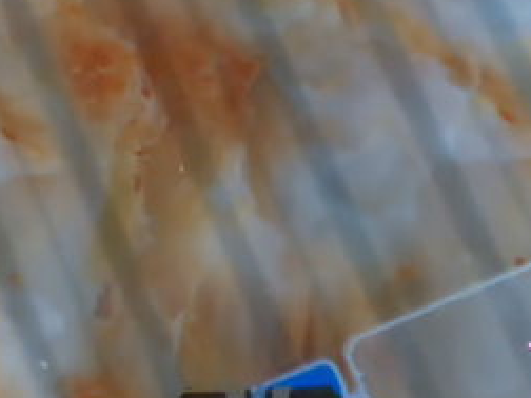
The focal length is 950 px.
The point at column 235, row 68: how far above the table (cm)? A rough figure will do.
It's 0 centimetres up.
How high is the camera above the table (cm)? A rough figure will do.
It's 34 centimetres up.
